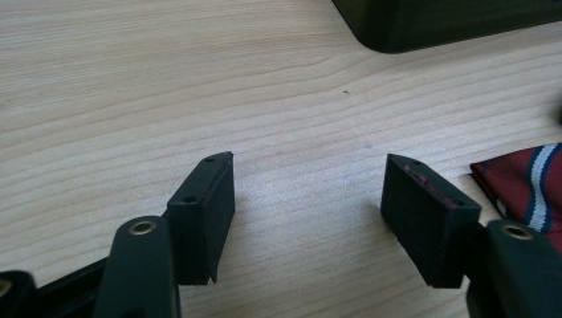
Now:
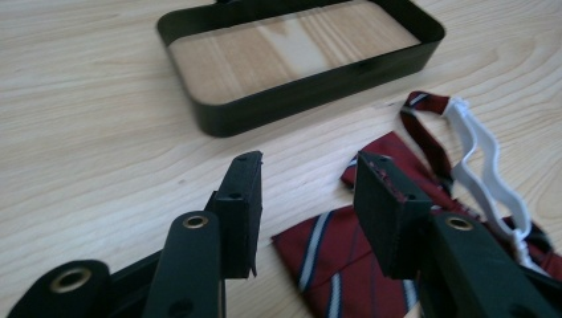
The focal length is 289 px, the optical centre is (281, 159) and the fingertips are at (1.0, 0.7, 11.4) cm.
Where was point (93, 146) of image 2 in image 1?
[243, 47]
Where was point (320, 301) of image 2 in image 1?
out of view
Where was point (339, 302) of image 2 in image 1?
out of view
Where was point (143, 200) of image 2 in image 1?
[303, 106]
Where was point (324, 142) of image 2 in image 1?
[519, 71]
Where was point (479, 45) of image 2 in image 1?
out of view
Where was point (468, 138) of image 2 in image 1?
out of view
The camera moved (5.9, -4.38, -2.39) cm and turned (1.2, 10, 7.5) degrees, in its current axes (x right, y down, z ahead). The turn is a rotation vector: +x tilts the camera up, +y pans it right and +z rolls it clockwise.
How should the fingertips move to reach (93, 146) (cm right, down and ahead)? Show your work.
Same point in image 1: (243, 47)
Lens distortion: small
With the camera's turn undone = (243, 47) rotated by (-1.2, -10, -7.5) degrees = (176, 59)
Disparity in y = 59 - 146 = -87 px
Pixels from centre = 59 - 159 = -100 px
Depth = (focal length · move down - pixels from centre · move ahead) / disparity = (289 · (-4.38) - (-100) · (-2.39)) / (-87) = (-1265.82 - 239) / (-87) = -1504.82 / (-87) = 17.3 cm
Right of the camera = (x - centre x) · depth / focal length = (93 - 281) · 17.3 / 289 = -11.3 cm
Down from the camera = (y - centre y) · depth / focal length = (146 - 159) · 17.3 / 289 = -0.8 cm
From the fingertips = (right, down, depth) - fingertips = (-11.3, -0.8, 17.3) - (1.0, 0.7, 11.4) = (-12.3, -1.5, 5.9) cm
Between the fingers? no
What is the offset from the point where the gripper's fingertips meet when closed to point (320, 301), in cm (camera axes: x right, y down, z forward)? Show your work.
Same point in image 1: out of view, so can't triangulate
Depth ≈ 13.0 cm
Right of the camera = (x - centre x) · depth / focal length = (320 - 281) · 13.0 / 289 = 1.8 cm
Down from the camera = (y - centre y) · depth / focal length = (301 - 159) · 13.0 / 289 = 6.4 cm
From the fingertips = (right, down, depth) - fingertips = (1.8, 6.4, 13.0) - (1.0, 0.7, 11.4) = (0.8, 5.7, 1.6) cm
Between the fingers? no
